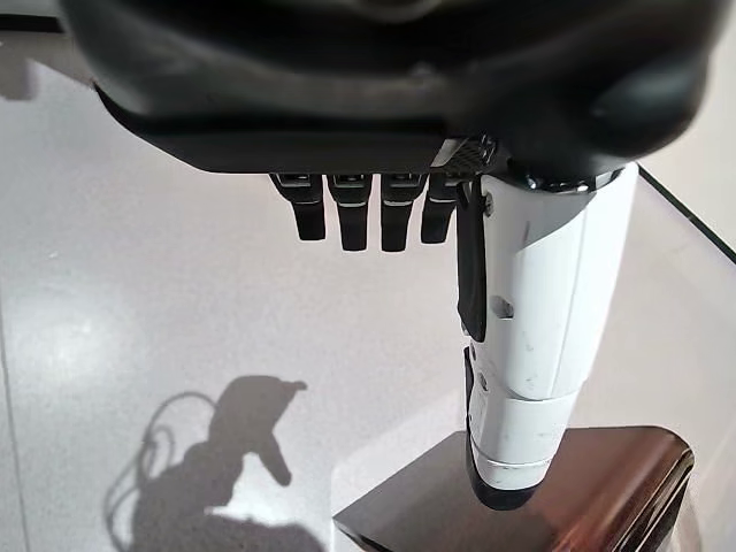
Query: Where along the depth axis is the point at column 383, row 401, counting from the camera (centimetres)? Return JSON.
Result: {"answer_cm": 61.1}
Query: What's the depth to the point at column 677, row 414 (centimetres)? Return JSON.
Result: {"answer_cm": 76.6}
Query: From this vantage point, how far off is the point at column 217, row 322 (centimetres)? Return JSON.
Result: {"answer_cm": 60.8}
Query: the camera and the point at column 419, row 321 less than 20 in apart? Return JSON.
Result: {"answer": false}
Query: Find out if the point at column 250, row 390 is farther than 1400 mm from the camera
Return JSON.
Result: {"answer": false}
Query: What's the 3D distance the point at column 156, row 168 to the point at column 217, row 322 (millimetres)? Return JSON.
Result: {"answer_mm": 324}
